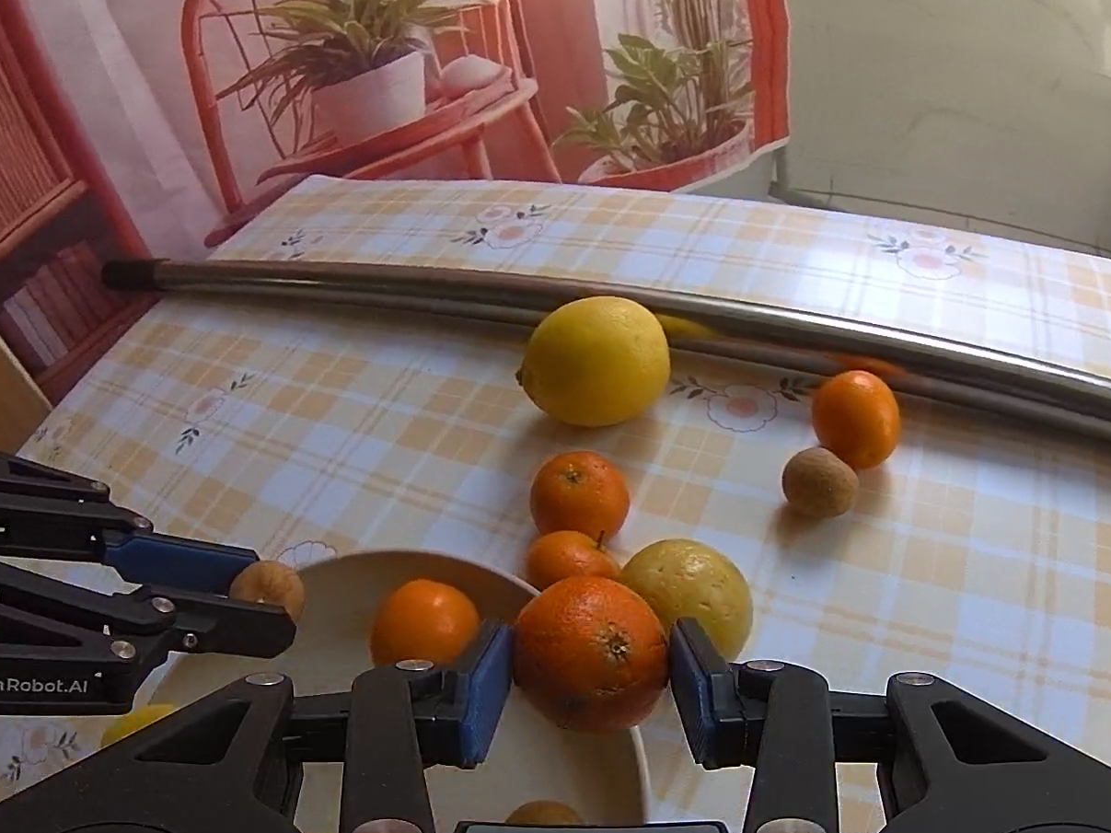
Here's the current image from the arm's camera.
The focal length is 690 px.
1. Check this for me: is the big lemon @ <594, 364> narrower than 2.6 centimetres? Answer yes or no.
No.
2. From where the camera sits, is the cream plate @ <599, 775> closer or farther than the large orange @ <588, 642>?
farther
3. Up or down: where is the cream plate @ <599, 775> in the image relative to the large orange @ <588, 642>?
down
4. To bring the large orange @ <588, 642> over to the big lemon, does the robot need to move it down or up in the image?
up
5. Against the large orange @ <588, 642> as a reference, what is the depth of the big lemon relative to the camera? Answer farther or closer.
farther
